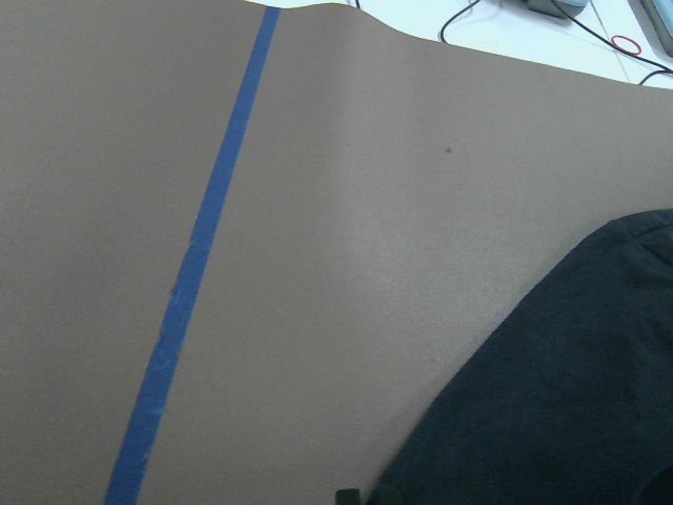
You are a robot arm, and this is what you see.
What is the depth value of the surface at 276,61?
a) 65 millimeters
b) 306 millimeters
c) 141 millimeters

b

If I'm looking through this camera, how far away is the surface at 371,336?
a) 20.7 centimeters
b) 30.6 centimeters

a

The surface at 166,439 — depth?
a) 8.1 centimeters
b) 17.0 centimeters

b

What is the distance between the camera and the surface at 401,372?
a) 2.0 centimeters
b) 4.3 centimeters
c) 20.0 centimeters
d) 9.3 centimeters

c

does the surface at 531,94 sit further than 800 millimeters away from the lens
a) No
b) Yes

a

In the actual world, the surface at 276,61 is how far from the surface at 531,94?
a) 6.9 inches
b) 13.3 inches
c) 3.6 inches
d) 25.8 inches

a

